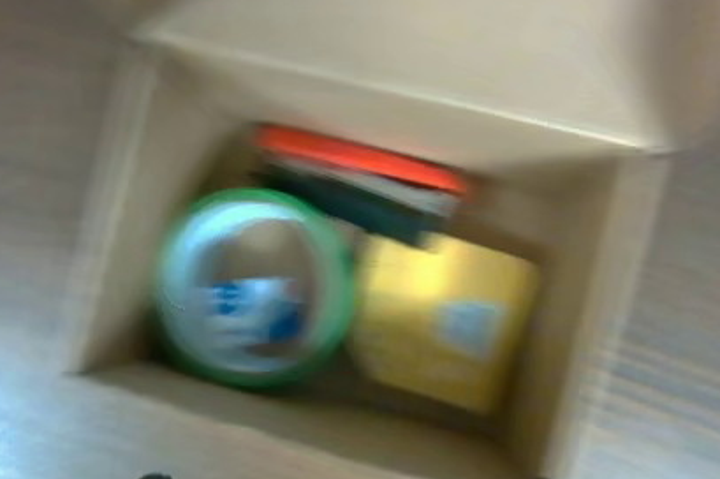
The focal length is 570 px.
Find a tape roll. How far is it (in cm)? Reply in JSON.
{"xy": [235, 208], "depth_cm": 26.9}
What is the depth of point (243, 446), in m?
0.32
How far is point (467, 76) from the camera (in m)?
0.20
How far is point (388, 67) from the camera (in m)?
0.21
